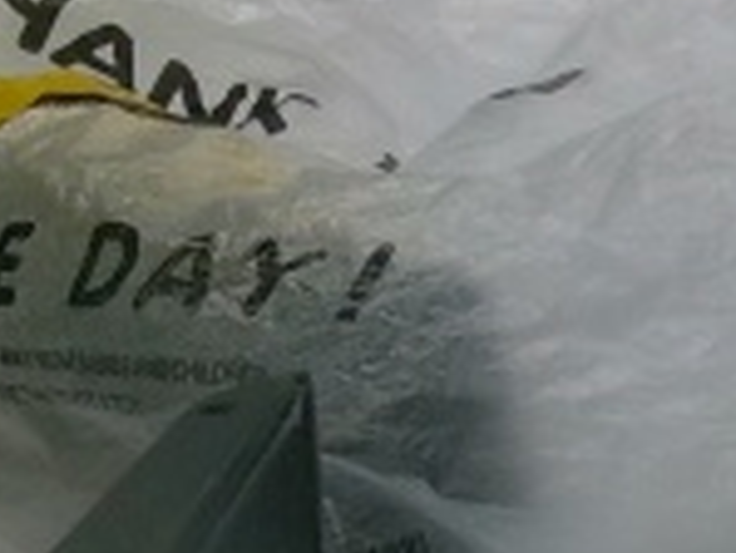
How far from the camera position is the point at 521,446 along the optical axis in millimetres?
163

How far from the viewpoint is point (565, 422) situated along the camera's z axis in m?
0.160

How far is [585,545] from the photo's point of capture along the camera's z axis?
0.163 m

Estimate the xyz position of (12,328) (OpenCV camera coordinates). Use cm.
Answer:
(-6.3, 1.0, 20.9)

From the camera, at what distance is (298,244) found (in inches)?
7.05

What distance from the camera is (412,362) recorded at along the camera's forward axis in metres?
0.167

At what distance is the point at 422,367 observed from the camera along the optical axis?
0.167 meters

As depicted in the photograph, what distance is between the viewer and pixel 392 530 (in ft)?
0.562

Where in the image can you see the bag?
(516, 249)

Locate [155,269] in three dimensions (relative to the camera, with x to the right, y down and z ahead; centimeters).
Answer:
(-3.4, -0.1, 19.1)

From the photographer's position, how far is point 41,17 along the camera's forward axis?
31.1 centimetres
